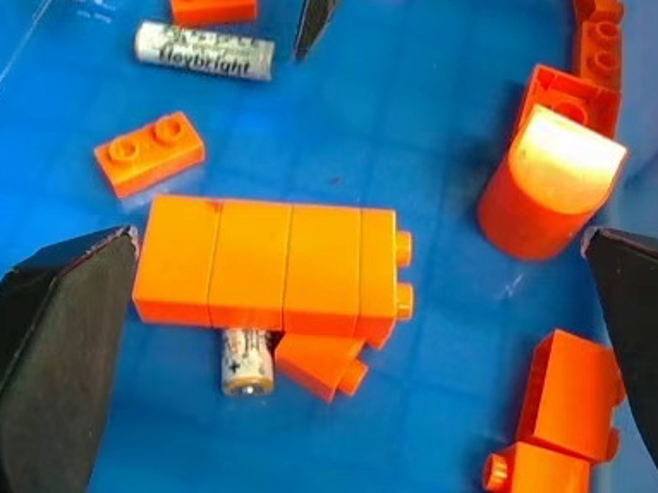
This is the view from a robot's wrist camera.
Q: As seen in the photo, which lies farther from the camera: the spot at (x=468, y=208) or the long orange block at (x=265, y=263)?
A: The spot at (x=468, y=208).
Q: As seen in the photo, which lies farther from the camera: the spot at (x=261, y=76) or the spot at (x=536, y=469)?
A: The spot at (x=261, y=76).
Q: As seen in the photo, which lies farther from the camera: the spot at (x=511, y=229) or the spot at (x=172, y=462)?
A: The spot at (x=511, y=229).
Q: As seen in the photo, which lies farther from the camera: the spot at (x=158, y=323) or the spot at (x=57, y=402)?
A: The spot at (x=158, y=323).
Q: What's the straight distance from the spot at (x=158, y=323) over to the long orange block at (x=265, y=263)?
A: About 1.6 inches.
